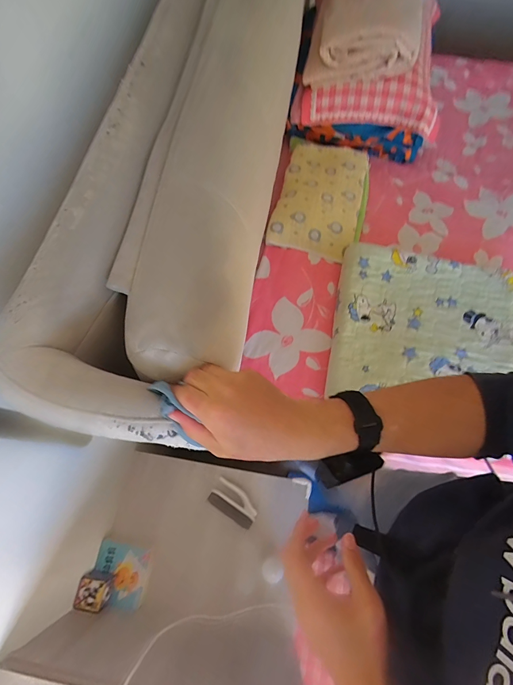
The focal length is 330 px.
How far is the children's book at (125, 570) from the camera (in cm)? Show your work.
Edges: (128, 543), (111, 607)
True size ≈ 15.4 cm
Size in pixels = sqrt((128 - 111)^2 + (607 - 543)^2) = 66 px
Distance from the camera = focal length * true size / size in pixels = 330 * 15.4 / 66 = 77.0 cm
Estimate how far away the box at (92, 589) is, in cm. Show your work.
Edges: (100, 571), (88, 612)
True size ≈ 9.5 cm
Size in pixels = sqrt((100 - 88)^2 + (612 - 571)^2) = 43 px
Distance from the camera = focal length * true size / size in pixels = 330 * 9.5 / 43 = 72.9 cm
